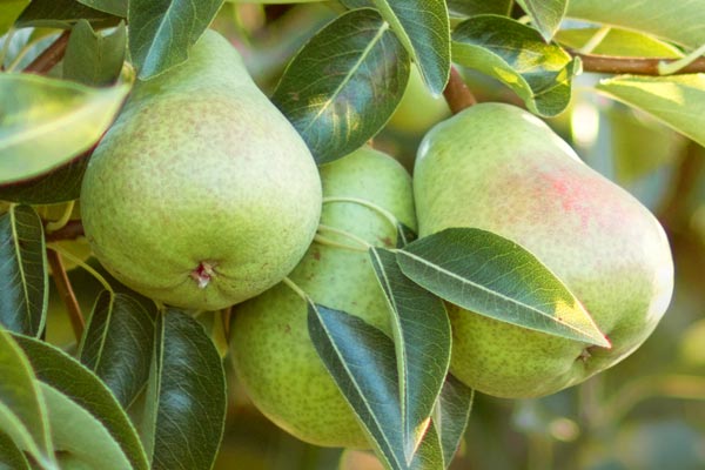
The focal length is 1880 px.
How far should the jaws open to grab the brown branch near (66, 293) (inches)? Number only. 0.2
Which is greater in size, the green pear near (329, 284) or the overlapping leaf near (498, 282)? green pear
How long is the green leaf near (415, 344) at its longest point (inches)? Number only. 2.3
How far off is the overlapping leaf near (498, 282) from whoever took this picture (inches)? Number only. 20.8
